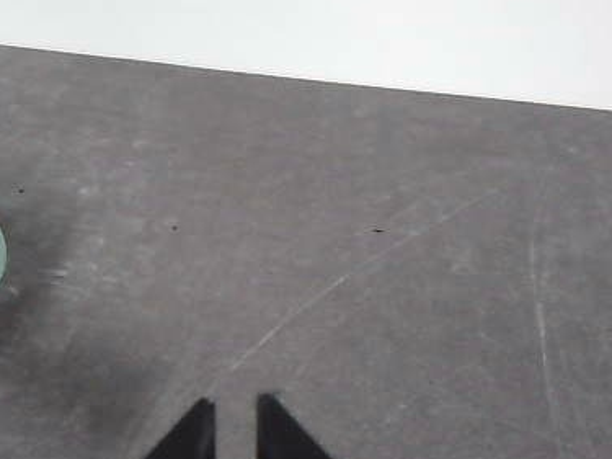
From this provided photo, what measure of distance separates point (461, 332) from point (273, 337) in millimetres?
98

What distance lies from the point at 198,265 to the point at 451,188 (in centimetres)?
21.7

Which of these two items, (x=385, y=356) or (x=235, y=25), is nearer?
(x=385, y=356)

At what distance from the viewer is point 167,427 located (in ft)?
0.968

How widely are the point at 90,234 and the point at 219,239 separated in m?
0.075

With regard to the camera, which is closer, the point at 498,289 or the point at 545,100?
the point at 498,289

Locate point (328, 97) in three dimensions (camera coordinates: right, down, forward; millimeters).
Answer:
(21, -122, 687)

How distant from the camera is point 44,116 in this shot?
55.9 cm

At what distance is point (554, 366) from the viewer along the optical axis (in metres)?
0.368

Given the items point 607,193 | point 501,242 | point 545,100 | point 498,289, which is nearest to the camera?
point 498,289

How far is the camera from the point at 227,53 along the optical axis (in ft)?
2.333

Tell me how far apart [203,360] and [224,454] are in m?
0.057

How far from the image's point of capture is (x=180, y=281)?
0.389 m

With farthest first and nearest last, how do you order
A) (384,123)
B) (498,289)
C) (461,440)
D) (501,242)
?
1. (384,123)
2. (501,242)
3. (498,289)
4. (461,440)

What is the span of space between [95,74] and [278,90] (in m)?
0.169

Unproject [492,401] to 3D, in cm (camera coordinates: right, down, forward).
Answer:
(8.3, 7.7, 33.9)

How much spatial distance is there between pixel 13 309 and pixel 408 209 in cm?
26.5

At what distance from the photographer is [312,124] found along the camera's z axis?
61.7 centimetres

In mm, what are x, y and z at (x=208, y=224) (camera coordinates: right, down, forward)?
(-60, -3, 447)

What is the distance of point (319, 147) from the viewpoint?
0.576 meters

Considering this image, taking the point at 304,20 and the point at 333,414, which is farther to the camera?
the point at 304,20

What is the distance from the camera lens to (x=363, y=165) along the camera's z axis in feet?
1.827

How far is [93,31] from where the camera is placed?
2.304 ft
